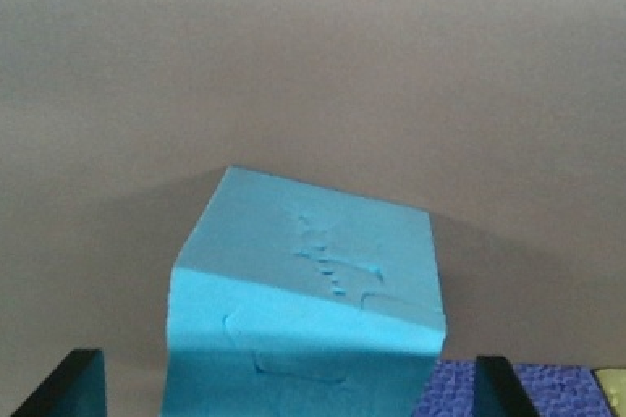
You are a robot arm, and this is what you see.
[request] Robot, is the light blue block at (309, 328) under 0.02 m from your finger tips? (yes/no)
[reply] No
